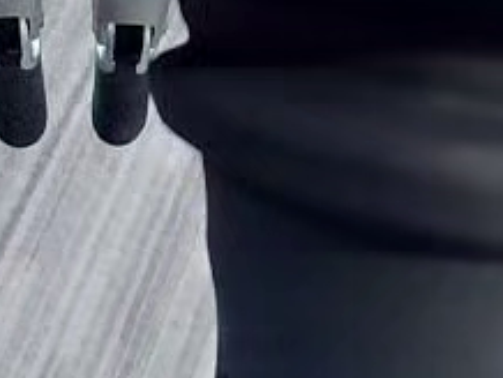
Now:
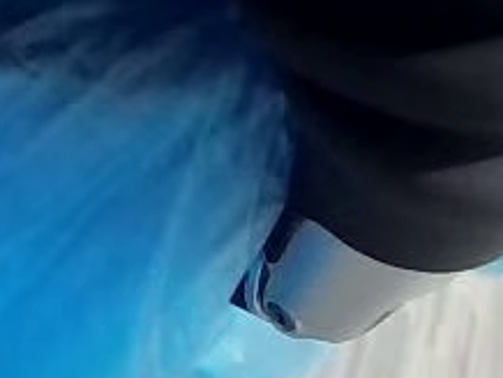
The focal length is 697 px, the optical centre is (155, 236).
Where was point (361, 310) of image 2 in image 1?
moved
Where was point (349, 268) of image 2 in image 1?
moved
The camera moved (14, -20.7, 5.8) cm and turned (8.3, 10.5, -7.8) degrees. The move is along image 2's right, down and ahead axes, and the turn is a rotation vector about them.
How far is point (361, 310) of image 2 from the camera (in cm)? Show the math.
Same point in image 1: it moved, so can't triangulate
Estimated depth ≈ 8.6 cm
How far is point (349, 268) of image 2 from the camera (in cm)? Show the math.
Same point in image 1: it moved, so can't triangulate
Estimated depth ≈ 7.8 cm
